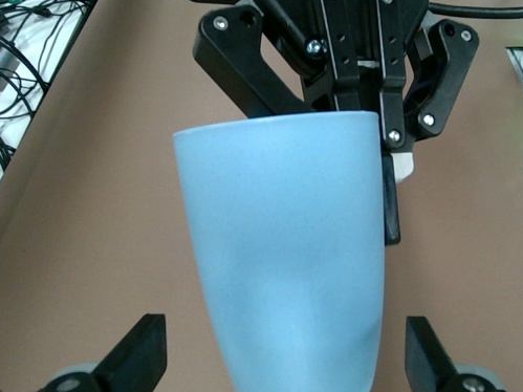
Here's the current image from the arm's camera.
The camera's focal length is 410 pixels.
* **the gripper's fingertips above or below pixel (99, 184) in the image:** Below.
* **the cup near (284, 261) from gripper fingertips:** 4.6 cm.
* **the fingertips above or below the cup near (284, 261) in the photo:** Below.
